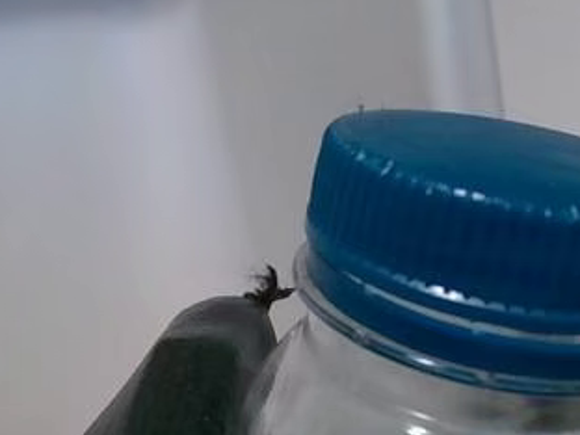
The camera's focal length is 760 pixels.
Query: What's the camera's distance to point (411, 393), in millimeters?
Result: Looks like 63 mm.
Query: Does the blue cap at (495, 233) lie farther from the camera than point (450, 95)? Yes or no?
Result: No
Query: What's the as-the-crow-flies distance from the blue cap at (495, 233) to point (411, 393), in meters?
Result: Straight line: 0.016 m.
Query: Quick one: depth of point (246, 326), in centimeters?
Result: I'd estimate 7.6 cm.
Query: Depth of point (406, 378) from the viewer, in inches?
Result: Its depth is about 2.5 in.
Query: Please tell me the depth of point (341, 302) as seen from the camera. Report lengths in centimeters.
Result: 6.5 cm, roughly.
